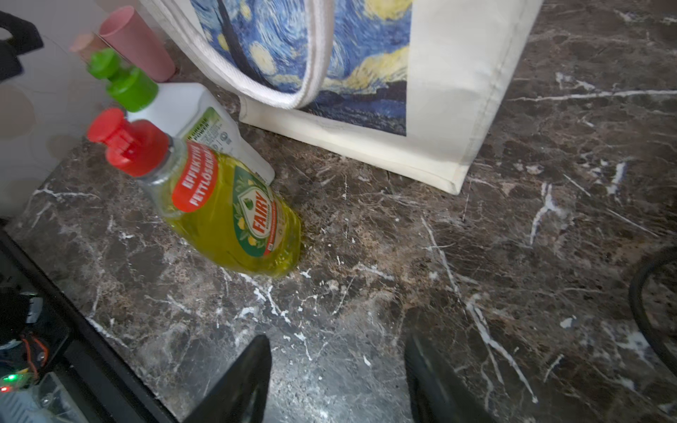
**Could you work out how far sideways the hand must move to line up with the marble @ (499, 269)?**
Estimate: 16.0 cm to the right.

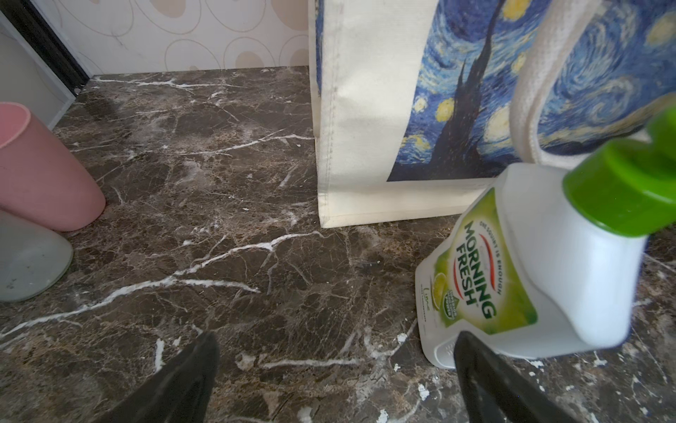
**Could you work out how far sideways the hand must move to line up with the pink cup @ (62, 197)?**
Estimate: 26.7 cm to the left.

